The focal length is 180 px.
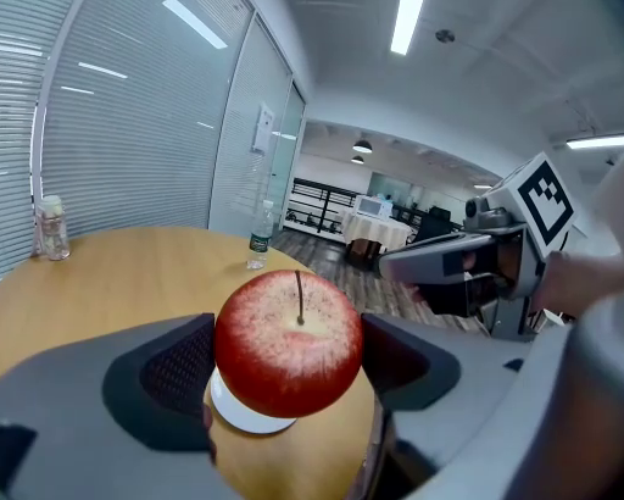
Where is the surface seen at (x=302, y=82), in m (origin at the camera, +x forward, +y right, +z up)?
(2.014, -0.067, 2.393)

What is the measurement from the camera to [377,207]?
7.828 feet

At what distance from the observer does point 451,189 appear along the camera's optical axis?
4016 mm

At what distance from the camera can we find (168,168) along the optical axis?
77.1 cm

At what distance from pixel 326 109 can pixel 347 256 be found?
2575 millimetres

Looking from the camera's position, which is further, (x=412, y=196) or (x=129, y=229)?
(x=412, y=196)

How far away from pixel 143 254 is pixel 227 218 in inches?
45.25

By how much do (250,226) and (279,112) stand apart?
1.428 meters

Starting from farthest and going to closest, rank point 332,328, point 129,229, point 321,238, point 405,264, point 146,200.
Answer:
1. point 321,238
2. point 146,200
3. point 129,229
4. point 405,264
5. point 332,328

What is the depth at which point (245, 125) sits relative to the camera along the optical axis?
4.256ft

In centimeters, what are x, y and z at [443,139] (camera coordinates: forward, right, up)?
(257.3, 236.2, 185.0)

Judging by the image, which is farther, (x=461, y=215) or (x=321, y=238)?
(x=461, y=215)

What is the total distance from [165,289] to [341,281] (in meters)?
2.007

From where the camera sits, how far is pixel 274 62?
1.290m

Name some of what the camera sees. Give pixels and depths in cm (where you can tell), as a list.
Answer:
- small white plate (251, 414)
- small clear bottle (50, 231)
- red apple (289, 344): 6.4 cm

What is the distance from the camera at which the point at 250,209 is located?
1931 mm

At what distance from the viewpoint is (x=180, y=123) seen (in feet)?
2.356

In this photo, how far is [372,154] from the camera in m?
4.096
